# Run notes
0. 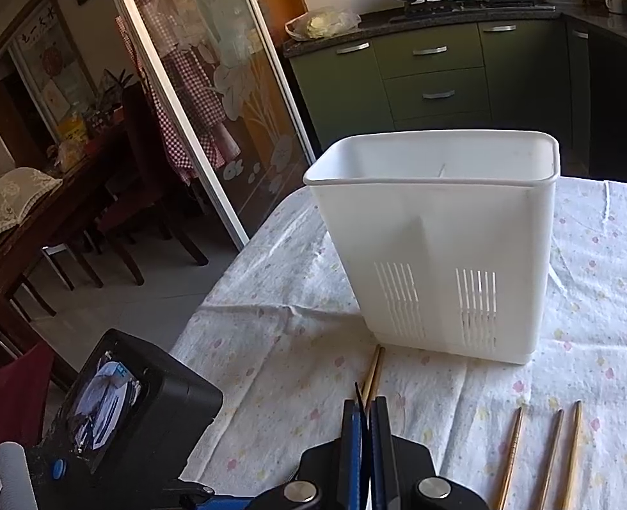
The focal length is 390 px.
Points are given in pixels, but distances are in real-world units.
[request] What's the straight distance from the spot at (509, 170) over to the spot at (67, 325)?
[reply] 2.604 meters.
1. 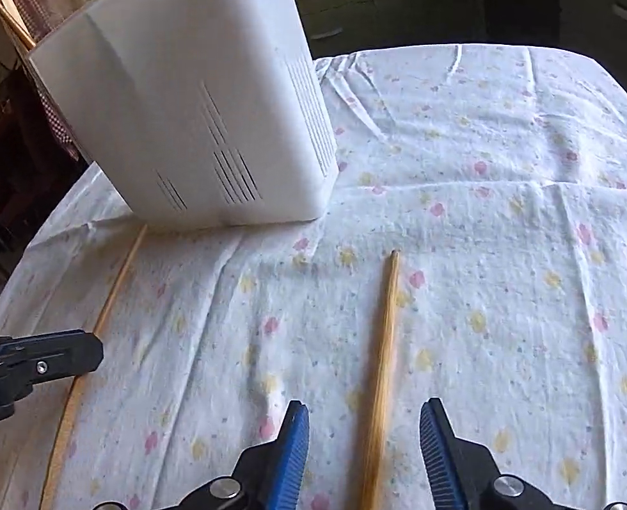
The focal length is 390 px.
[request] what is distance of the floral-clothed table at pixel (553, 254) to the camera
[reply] 0.158 meters.
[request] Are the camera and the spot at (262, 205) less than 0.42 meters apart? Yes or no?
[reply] Yes.
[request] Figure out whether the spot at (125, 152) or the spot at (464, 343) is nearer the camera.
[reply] The spot at (464, 343).
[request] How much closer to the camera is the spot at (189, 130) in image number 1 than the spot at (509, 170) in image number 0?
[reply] 0.030 meters.
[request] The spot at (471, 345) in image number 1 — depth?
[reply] 0.143 meters.
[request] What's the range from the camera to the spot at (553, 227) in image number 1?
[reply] 0.167 meters.
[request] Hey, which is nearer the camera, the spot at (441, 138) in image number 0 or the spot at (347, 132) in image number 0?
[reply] The spot at (441, 138) in image number 0.
